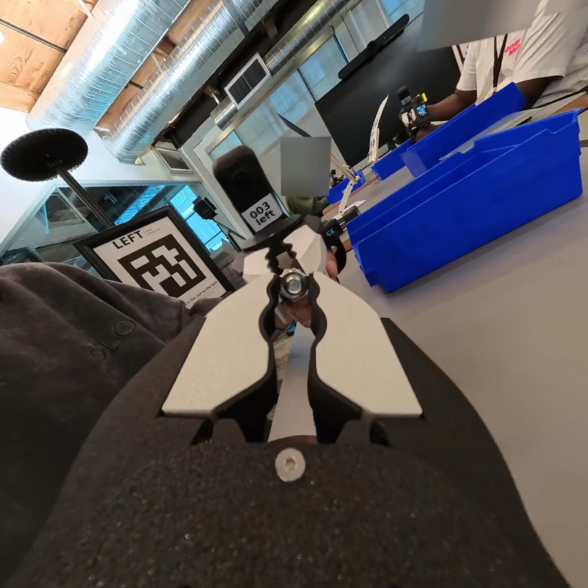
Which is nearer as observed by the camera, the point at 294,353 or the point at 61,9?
the point at 294,353

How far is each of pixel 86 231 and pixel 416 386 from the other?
15.680 feet

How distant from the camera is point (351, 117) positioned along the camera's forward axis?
334.8cm

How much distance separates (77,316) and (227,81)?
16.461 feet

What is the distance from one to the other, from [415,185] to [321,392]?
0.552 meters

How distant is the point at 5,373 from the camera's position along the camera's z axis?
0.245 meters

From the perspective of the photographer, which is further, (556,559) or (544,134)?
(544,134)

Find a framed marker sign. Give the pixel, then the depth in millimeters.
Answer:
(159,264), 638 millimeters

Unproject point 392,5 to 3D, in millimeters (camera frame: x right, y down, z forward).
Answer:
(1478, -4328, 3703)

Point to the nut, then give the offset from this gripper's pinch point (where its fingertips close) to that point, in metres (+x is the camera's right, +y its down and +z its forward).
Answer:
[293,284], offset (0.000, 0.005, -0.012)

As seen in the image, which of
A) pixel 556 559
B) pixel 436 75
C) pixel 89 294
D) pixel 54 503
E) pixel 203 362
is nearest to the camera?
pixel 203 362

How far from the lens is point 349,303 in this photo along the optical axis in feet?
0.336

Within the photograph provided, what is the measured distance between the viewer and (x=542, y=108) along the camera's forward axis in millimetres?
607

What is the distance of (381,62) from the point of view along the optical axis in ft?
10.135

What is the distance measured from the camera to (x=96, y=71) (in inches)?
84.89

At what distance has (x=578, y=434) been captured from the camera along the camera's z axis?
0.144 m

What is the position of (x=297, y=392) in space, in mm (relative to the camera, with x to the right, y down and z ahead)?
(4, 132, 331)

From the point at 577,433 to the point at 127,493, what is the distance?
0.739ft

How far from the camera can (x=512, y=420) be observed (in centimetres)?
16.8
